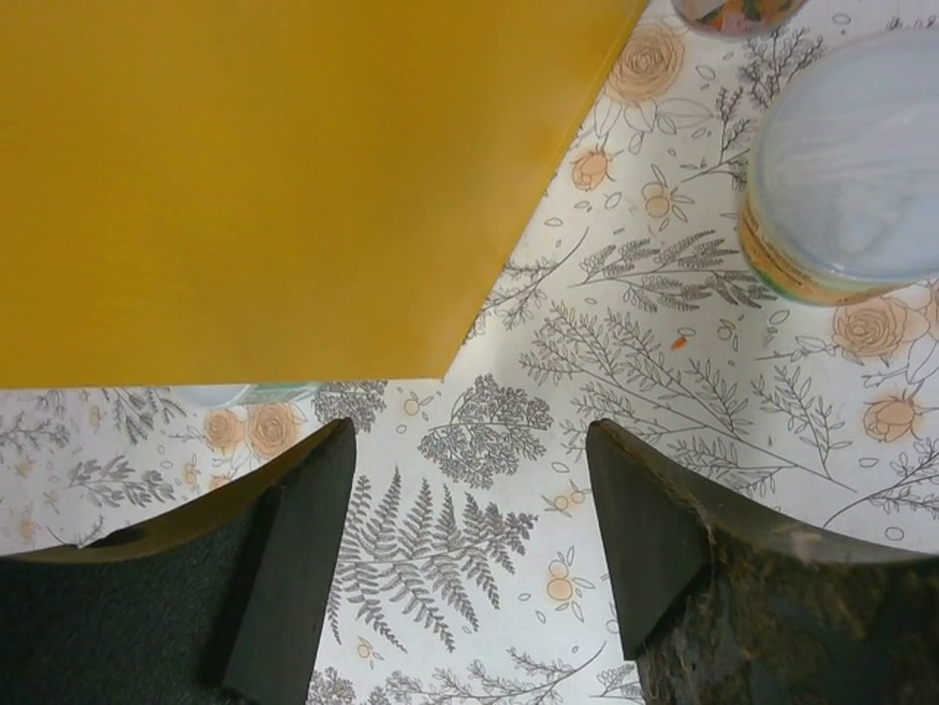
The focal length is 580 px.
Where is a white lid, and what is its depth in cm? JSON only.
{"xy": [845, 147], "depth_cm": 17.1}
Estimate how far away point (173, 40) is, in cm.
10.5
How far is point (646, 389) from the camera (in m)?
0.273
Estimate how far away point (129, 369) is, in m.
0.136
